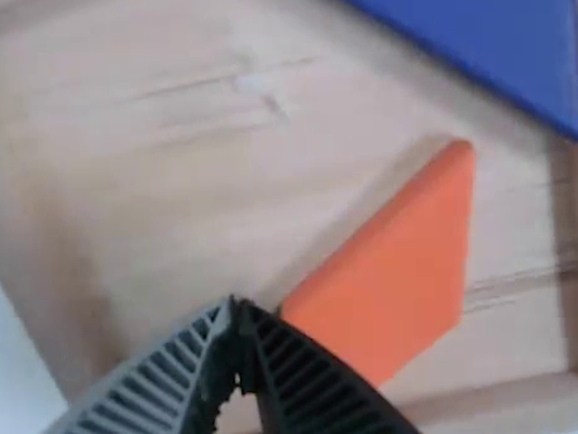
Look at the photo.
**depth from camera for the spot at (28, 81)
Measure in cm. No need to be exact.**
10

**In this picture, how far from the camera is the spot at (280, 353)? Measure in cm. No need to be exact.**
10

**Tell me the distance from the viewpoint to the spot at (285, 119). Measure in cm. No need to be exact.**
10

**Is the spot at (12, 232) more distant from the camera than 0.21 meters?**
no

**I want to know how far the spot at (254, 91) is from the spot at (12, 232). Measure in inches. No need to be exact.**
2

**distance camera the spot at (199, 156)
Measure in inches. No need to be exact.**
4

